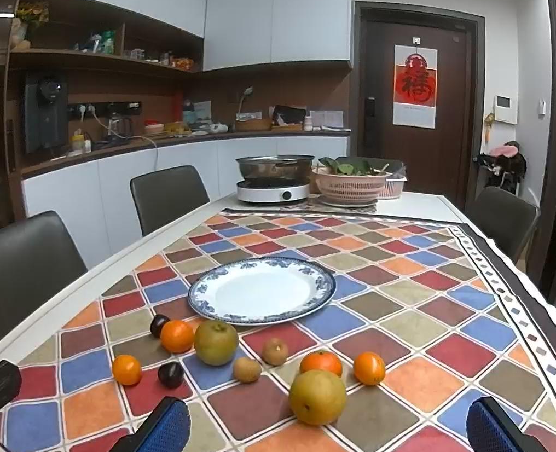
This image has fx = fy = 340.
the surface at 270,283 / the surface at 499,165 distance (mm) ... 2074
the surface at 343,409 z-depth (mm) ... 240
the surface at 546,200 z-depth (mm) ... 1559
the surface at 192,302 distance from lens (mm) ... 453
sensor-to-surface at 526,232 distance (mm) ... 667
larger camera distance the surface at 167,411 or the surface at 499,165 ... surface at 499,165
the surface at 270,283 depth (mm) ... 520
